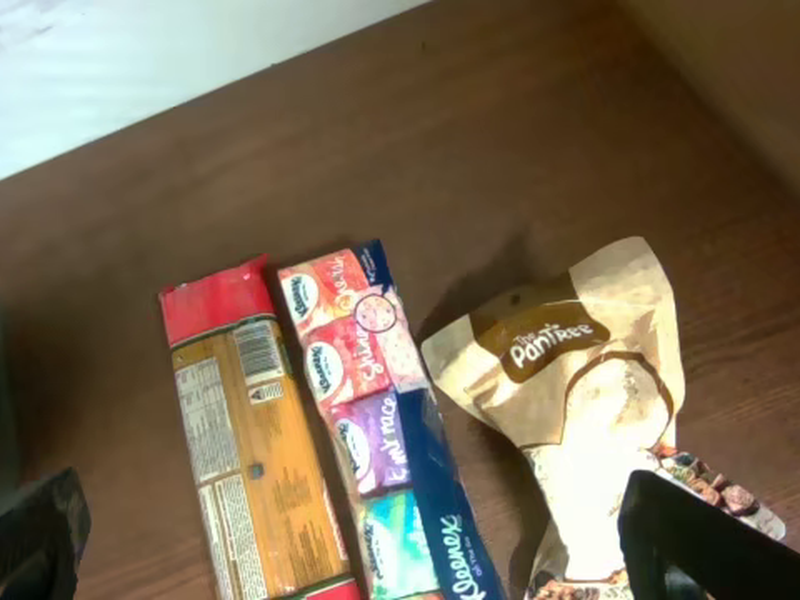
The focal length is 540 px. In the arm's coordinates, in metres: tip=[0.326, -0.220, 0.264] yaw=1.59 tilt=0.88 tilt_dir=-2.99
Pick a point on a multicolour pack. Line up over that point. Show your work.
Multicolour pack: at (424, 550)
Where the gripper would land: (416, 533)
Gap right in the picture ≈ 0.004 m
Gap up in the picture ≈ -0.008 m
Picture right, in the arm's axes = (cos(yaw), sin(yaw)) = (cos(1.59), sin(1.59)) = (-0.019, 1.000)
Picture up, in the arm's axes = (-sin(yaw), cos(yaw)) = (-1.000, -0.019)
Move = gap right × picture right + gap up × picture up = 0.004 × (-0.019, 1.000) + (-0.008) × (-1.000, -0.019) = (0.008, 0.004) m
Target = tip + move = (0.326, -0.220) + (0.008, 0.004) = (0.334, -0.216) m
Distance to move = √(0.008² + 0.004²) = 0.009 m
Lined up before the move (within 0.02 m)? 0.009 < 0.02, so yes
